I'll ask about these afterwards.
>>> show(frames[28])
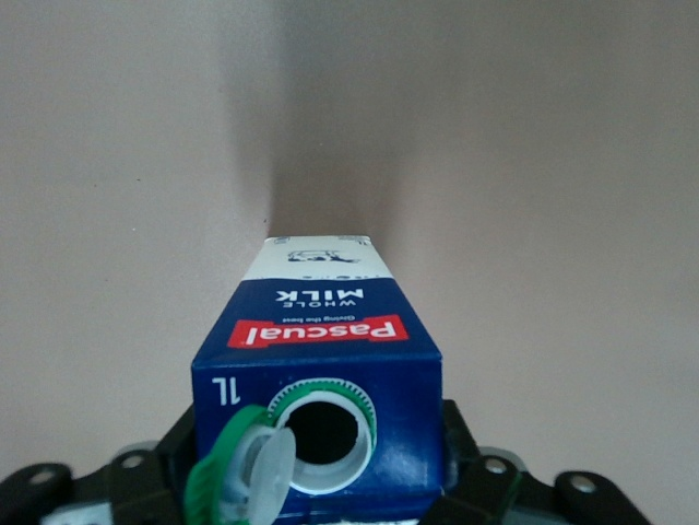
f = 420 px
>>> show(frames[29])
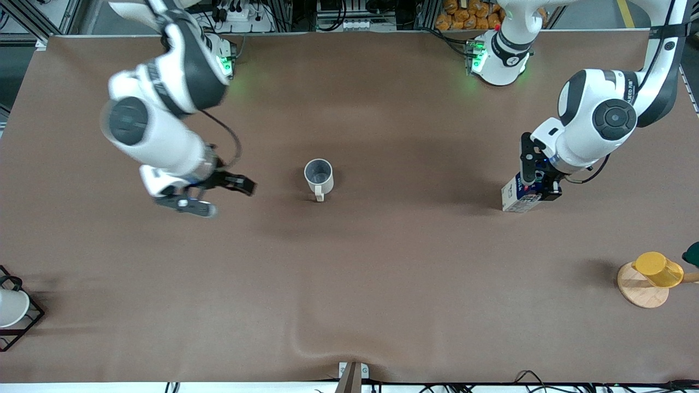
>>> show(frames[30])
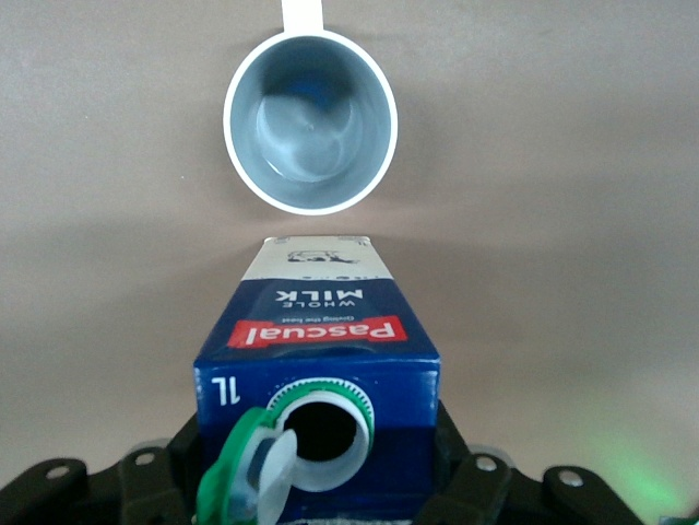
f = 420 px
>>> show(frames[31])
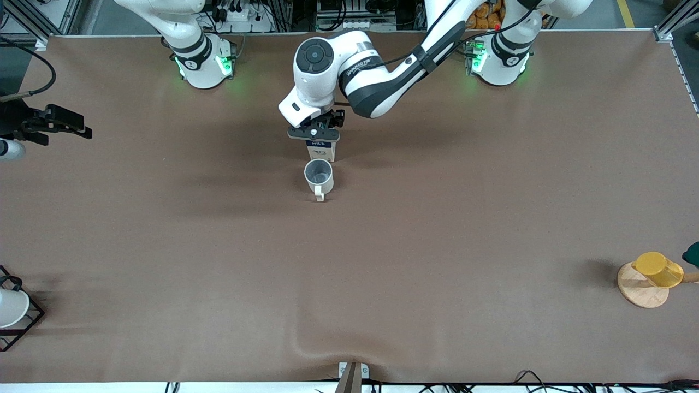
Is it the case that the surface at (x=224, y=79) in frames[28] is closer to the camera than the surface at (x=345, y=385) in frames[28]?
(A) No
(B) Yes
A
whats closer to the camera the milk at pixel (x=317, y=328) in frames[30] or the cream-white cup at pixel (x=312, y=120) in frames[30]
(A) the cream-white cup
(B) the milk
B
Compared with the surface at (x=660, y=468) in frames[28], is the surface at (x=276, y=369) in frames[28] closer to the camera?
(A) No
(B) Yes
B
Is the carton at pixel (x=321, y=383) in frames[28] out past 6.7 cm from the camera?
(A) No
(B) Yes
B
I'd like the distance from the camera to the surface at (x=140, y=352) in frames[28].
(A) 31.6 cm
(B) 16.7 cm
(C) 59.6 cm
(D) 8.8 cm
A
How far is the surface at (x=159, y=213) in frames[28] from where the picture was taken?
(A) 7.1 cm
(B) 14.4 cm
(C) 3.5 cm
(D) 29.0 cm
D
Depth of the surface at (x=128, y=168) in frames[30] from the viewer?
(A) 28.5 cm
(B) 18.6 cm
A
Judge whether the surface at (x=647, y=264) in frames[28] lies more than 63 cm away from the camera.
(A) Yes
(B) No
B
